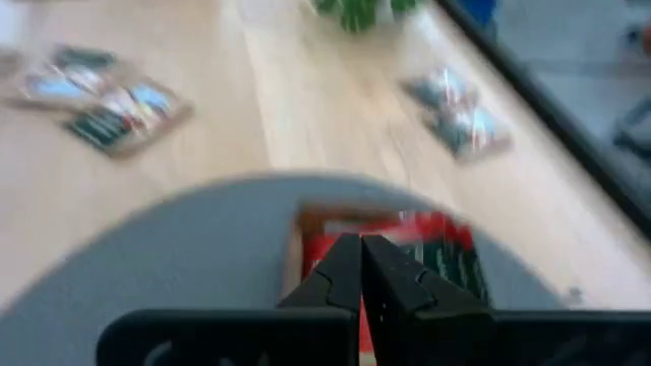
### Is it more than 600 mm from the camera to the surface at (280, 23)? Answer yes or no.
no

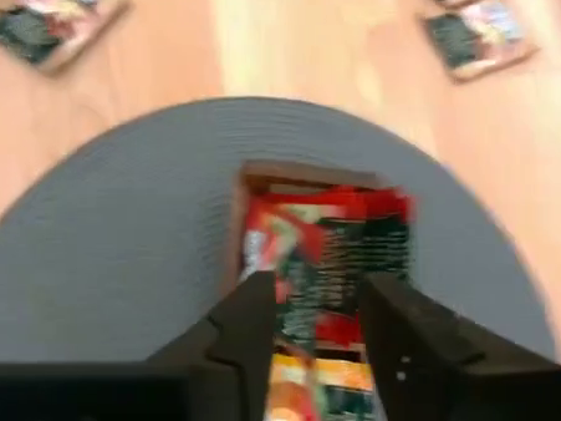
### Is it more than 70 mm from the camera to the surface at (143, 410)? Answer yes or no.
no

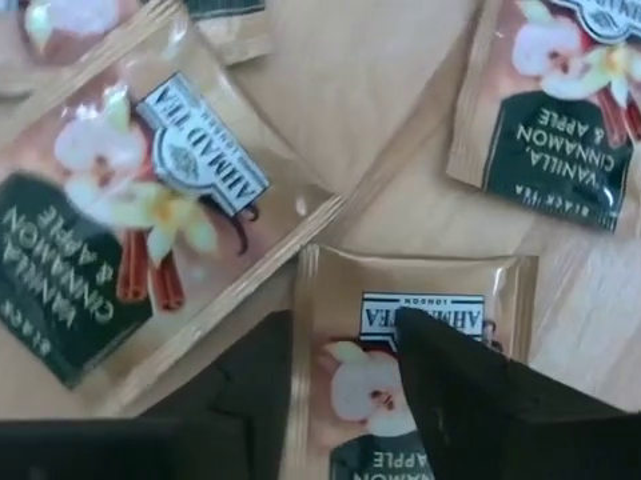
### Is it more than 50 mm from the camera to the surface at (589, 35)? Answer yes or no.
yes

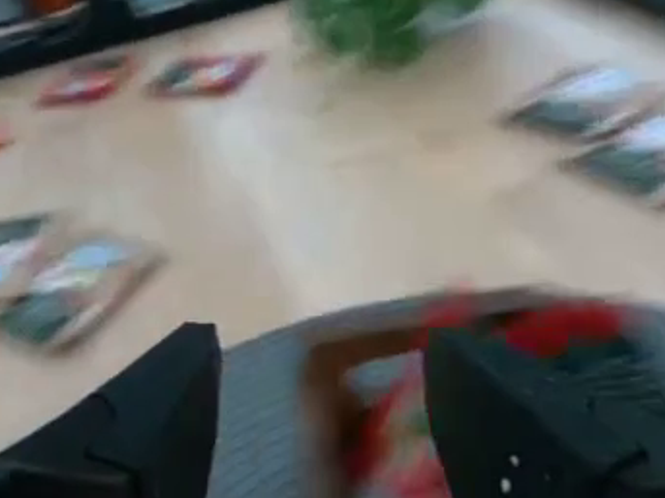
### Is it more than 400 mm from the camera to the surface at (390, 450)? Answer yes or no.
no

